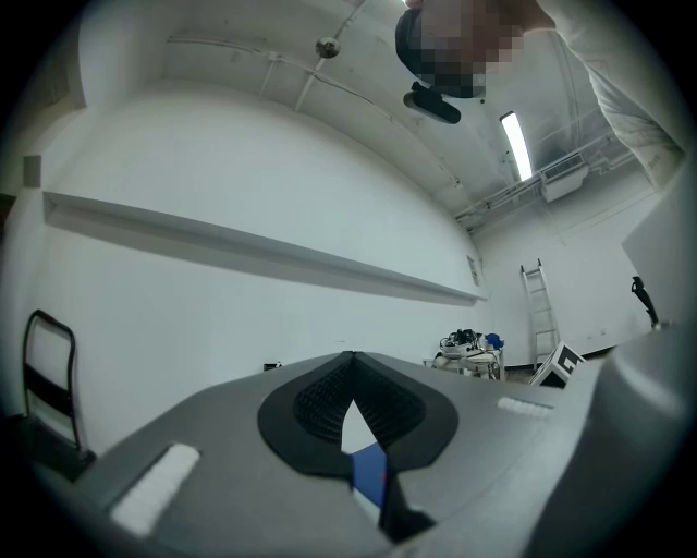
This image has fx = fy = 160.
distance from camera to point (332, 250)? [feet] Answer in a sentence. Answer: The depth of point (332, 250) is 7.4 feet.
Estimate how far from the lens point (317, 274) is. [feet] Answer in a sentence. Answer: The distance between the lens and point (317, 274) is 7.2 feet.
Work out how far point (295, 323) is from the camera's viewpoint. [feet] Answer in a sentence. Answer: From where the picture was taken, point (295, 323) is about 6.0 feet away.
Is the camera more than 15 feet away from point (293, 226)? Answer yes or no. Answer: No.
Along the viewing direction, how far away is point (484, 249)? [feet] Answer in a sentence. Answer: The range from the camera to point (484, 249) is 23.1 feet.
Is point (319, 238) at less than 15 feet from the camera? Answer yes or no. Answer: Yes.
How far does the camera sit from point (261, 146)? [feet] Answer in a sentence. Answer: The camera is separated from point (261, 146) by 6.6 feet.
